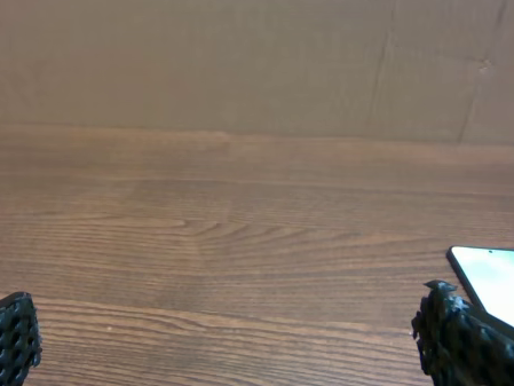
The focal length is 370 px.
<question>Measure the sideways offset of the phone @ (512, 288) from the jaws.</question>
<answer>right by 10 in</answer>
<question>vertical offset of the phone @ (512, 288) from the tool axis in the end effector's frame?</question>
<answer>down by 6 in</answer>
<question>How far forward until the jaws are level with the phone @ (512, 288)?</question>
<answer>about 7 in</answer>
